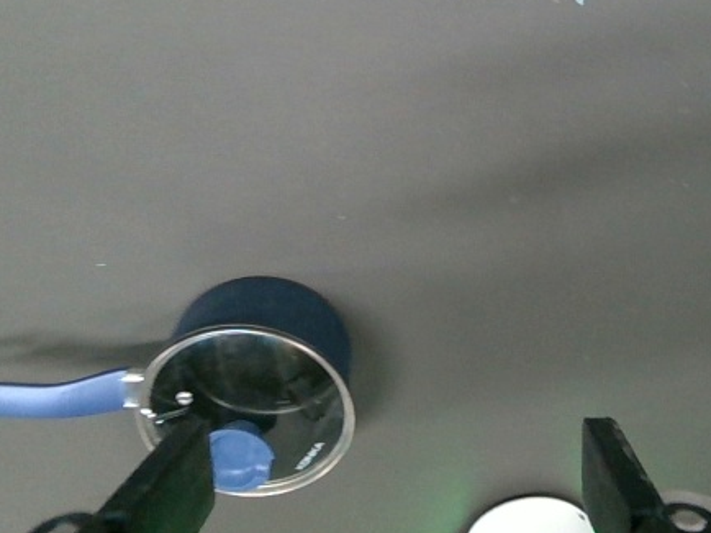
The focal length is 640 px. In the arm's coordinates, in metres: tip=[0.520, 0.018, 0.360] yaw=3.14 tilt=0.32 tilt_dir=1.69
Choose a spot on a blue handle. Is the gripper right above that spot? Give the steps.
Blue handle: at (94, 394)
Where the gripper would land: (404, 118)
Gap right in the image ≈ -0.260 m
Gap up in the image ≈ -0.200 m
Image right, in the arm's axes = (cos(yaw), sin(yaw)) = (cos(3.14), sin(3.14)) = (-1.000, 0.002)
Image up, in the arm's axes = (-sin(yaw), cos(yaw)) = (-0.002, -1.000)
Move = gap right * image right + gap up * image up = -0.260 * (-1.000, 0.002) + (-0.200) * (-0.002, -1.000) = (0.260, 0.199) m
Goal = tip + move = (0.520, 0.018) + (0.260, 0.199) = (0.780, 0.217) m
Distance to move = sqrt(0.260^2 + 0.199^2) = 0.327 m
Lined up (within 0.02 m)? 0.327 >= 0.02, so no
